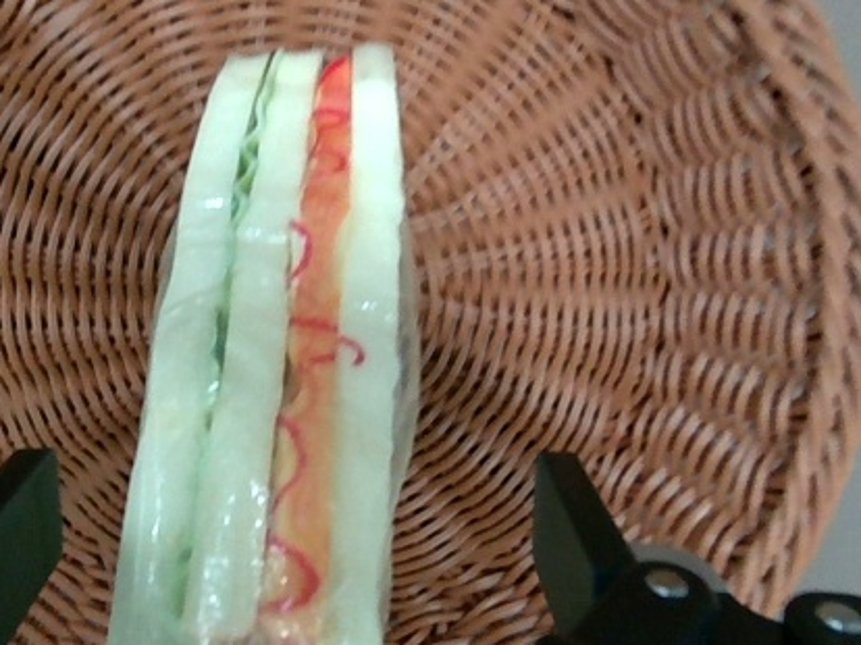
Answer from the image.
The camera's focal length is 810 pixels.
Prompt: What horizontal-and-vertical displacement aligns the gripper with the sandwich near (283, 317)?
Response: 0.1 inches left / 1.2 inches up

Prompt: At what distance from the camera does the sandwich near (283, 317) appear?
Response: 6.3 inches

